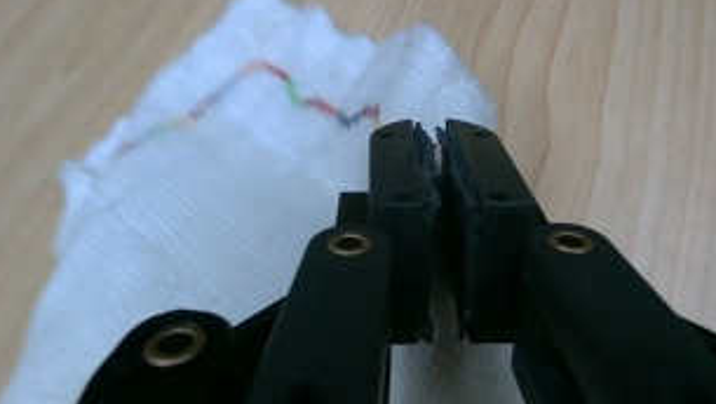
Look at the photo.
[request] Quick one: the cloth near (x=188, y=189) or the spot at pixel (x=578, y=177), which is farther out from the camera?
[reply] The cloth near (x=188, y=189).
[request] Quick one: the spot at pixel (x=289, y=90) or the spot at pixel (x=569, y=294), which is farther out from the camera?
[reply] The spot at pixel (x=289, y=90).
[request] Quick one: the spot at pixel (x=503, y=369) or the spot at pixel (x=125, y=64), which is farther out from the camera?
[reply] The spot at pixel (x=125, y=64).
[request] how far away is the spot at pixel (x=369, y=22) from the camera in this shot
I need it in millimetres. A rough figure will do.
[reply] Approx. 195 mm.
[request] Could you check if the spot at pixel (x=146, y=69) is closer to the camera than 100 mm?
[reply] No.
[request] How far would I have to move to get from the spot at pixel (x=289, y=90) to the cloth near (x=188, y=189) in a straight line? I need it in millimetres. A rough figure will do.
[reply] Approx. 50 mm.
